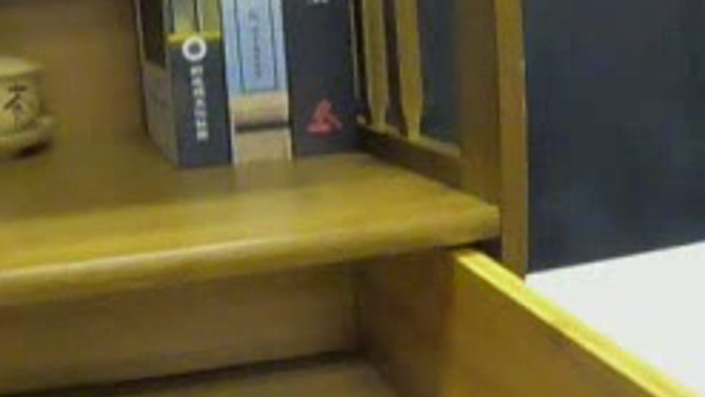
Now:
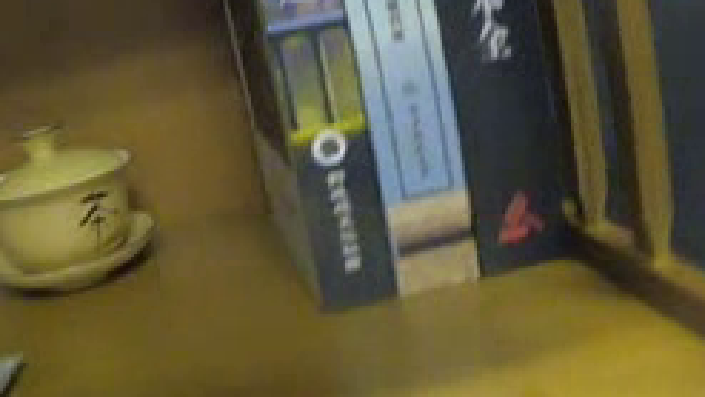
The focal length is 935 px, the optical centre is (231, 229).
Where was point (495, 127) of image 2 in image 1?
[311, 51]
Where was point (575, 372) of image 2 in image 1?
[337, 187]
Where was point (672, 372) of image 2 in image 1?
[401, 186]
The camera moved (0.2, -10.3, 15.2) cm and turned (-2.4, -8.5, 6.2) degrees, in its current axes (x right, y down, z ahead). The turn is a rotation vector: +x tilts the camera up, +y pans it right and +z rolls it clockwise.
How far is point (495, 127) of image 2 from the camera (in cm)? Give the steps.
Match in image 1: (311, 51)
Lens distortion: too large to triangulate
Depth by eye ≈ 35.9 cm
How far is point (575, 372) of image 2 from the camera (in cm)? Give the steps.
Match in image 1: (337, 187)
Lens distortion: too large to triangulate
Depth by eye ≈ 28.1 cm
